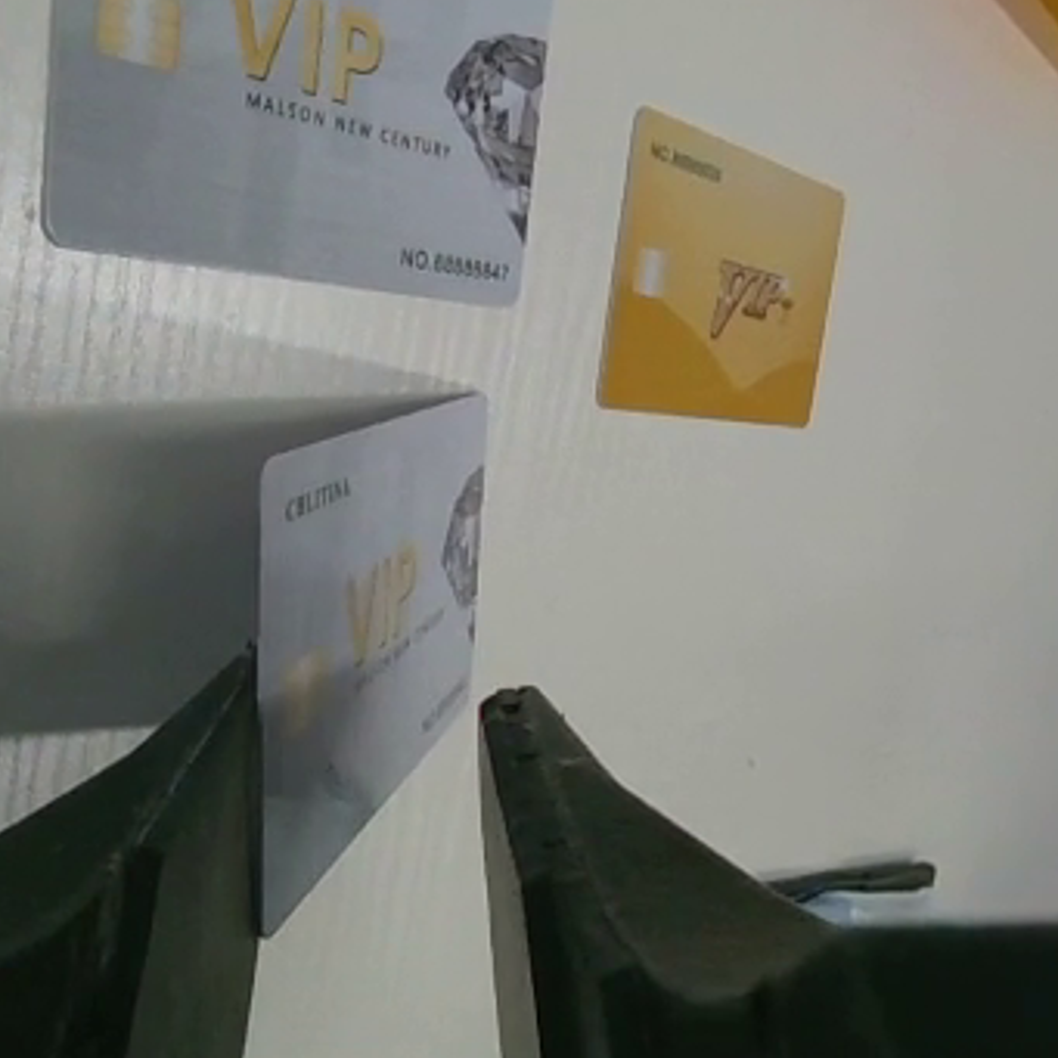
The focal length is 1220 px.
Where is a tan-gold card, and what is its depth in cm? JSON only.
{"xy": [727, 249], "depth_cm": 24.3}
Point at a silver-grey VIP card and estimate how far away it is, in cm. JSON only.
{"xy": [299, 57], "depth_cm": 15.8}
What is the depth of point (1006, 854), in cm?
48.6
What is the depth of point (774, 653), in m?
0.295
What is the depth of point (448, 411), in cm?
18.8
